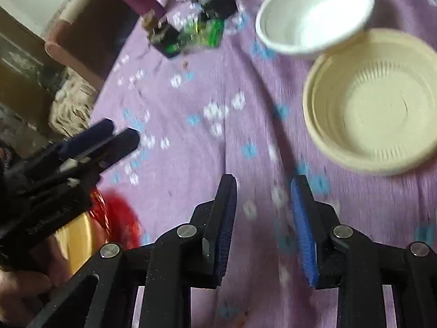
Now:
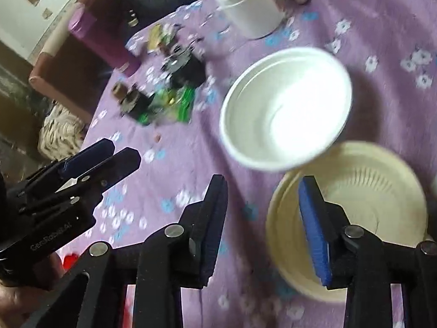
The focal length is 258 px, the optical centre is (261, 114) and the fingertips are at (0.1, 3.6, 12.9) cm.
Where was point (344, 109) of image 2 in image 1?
[369, 4]
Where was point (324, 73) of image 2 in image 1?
out of view
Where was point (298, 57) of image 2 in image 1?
out of view
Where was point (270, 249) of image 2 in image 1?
[304, 134]
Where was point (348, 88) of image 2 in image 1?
out of view
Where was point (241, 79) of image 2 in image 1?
out of view
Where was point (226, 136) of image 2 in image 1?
[261, 34]
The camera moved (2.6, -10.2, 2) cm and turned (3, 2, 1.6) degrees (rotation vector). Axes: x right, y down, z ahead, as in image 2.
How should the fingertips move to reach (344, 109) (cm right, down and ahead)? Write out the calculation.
Same point in image 1: (369, 4)
Lens distortion: too large to triangulate
Depth ≈ 22.9 cm
Right of the camera ≈ 7.7 cm
Down from the camera ≈ -0.4 cm
Offset = (right, down, depth) - fingertips = (7.7, -0.4, 22.9) - (0.1, 3.6, 12.9) = (7.6, -4.0, 10.0) cm
Between the fingers? no
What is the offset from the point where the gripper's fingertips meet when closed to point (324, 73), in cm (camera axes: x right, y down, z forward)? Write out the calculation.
Same point in image 1: out of view, so can't triangulate
Depth ≈ 27.7 cm
Right of the camera ≈ 7.0 cm
Down from the camera ≈ -4.5 cm
Offset = (right, down, depth) - fingertips = (7.0, -4.5, 27.7) - (0.1, 3.6, 12.9) = (6.9, -8.1, 14.8) cm
Between the fingers? no
